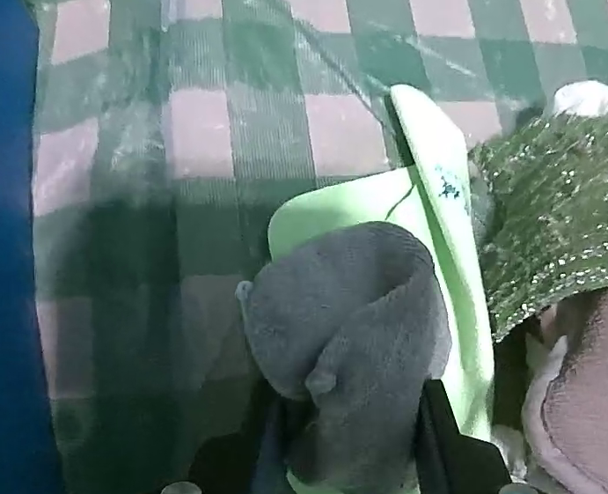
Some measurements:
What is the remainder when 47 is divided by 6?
The remainder is 5.
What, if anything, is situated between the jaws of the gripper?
A soft, folded grey fabric item is between the gripper's jaws.
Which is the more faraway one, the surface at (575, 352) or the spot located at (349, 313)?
The surface at (575, 352).
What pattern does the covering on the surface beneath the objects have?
The covering has a checked pattern of green and pale pink.
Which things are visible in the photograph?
The photograph shows a folded grey fabric item, a light green cloth item, a shiny green textured item, a pinkish fabric item with a pale edge, a checked covering and the black gripper jaws.
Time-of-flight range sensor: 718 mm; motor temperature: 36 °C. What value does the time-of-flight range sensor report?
718 mm
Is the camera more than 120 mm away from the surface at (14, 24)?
Yes.
